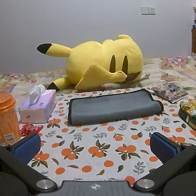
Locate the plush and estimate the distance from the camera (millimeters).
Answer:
(104, 66), 781 millimeters

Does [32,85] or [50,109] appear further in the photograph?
[32,85]

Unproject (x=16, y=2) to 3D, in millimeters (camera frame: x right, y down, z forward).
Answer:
(-908, -1051, 1514)

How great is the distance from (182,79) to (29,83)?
873mm

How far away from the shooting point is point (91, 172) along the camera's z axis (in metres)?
0.33

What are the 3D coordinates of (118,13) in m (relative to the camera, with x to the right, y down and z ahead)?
(0.220, -0.918, 1.677)

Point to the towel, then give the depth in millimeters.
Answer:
(113, 108), 554 millimeters

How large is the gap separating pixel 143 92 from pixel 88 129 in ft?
0.98

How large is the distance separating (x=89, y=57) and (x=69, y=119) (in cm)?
37.3

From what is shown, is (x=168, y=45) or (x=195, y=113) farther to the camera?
(x=168, y=45)

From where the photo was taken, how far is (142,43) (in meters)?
1.83

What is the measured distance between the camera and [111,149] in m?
0.39

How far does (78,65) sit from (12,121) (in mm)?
450

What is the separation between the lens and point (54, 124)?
50.4 cm

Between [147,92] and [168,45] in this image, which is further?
[168,45]

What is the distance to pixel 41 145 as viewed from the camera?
416mm

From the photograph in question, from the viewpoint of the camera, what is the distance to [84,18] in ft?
5.49

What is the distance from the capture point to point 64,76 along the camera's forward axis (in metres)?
1.04

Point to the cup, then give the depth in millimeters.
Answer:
[3, 116], 356 millimeters

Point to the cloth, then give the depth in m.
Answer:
[94, 149], 0.397 m

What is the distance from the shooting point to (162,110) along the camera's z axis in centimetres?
52.0
